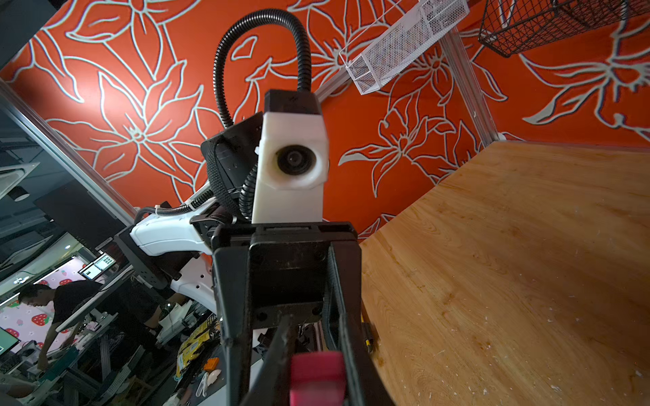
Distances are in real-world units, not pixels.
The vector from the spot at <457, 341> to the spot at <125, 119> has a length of 889 millimetres.
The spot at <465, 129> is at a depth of 749 millimetres.
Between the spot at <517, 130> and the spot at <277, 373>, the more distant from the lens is the spot at <517, 130>.
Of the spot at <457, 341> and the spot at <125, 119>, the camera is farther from the spot at <125, 119>.
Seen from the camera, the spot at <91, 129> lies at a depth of 609 millimetres.
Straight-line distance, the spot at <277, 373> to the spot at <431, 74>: 819 millimetres.
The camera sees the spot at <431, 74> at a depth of 688 millimetres.
